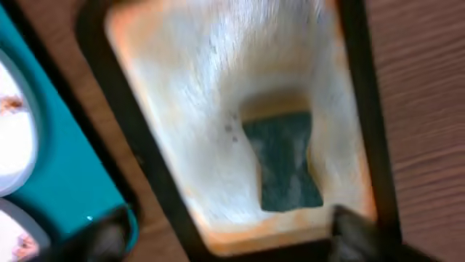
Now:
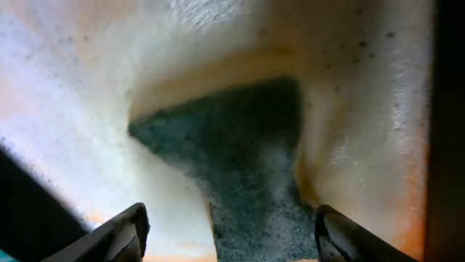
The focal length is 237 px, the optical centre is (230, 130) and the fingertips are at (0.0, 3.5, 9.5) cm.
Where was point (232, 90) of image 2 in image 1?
[282, 114]
